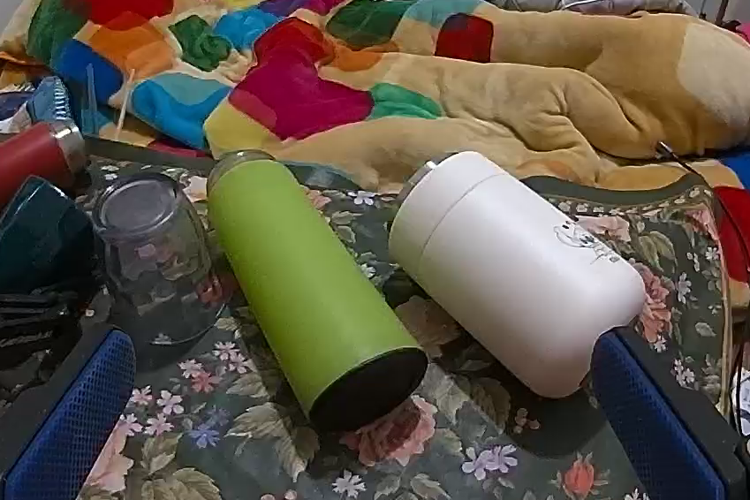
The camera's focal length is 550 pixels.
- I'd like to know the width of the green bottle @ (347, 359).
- 2 inches
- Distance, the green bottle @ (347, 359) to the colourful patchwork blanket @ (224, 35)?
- 27 inches
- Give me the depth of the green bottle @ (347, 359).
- 9 inches
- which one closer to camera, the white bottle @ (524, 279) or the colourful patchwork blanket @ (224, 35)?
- the white bottle
